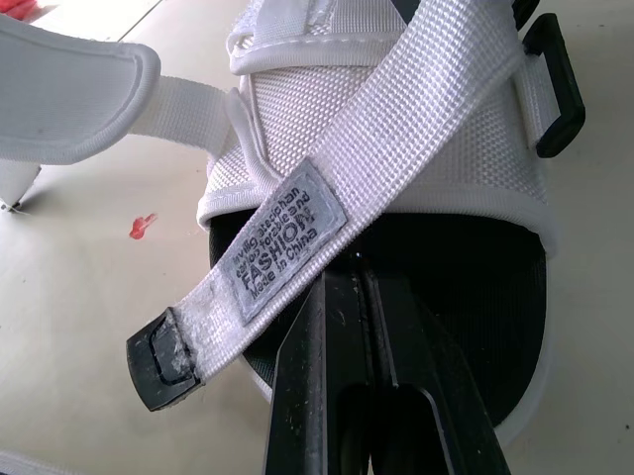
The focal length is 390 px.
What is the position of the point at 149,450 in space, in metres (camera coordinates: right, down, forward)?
(-0.046, 0.059, 0.106)

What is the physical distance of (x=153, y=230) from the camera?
166 mm

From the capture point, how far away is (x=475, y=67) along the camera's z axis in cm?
7.2

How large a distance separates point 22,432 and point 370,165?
131 millimetres

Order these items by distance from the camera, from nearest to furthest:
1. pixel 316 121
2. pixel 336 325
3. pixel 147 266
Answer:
pixel 336 325 < pixel 316 121 < pixel 147 266

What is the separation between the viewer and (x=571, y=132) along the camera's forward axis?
88 mm

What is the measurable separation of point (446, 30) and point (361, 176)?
3.2 cm

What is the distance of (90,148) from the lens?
10.1 centimetres

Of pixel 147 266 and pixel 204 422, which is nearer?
pixel 204 422

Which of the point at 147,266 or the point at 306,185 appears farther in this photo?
the point at 147,266

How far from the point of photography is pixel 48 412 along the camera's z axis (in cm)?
12.0

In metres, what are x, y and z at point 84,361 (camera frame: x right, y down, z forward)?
(-0.078, 0.042, 0.130)

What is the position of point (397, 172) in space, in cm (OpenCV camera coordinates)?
(1.6, -1.3, 7.7)

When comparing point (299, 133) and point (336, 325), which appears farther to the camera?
point (299, 133)

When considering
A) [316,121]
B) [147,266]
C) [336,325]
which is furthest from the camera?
[147,266]

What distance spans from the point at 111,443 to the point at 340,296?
8.8 centimetres

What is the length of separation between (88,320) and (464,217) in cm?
13.4

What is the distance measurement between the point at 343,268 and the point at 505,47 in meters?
0.053

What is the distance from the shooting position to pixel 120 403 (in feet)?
0.383

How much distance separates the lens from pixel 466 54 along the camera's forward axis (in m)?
0.072

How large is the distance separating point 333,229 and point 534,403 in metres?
0.060

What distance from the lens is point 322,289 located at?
0.235ft

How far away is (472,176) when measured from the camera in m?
0.087
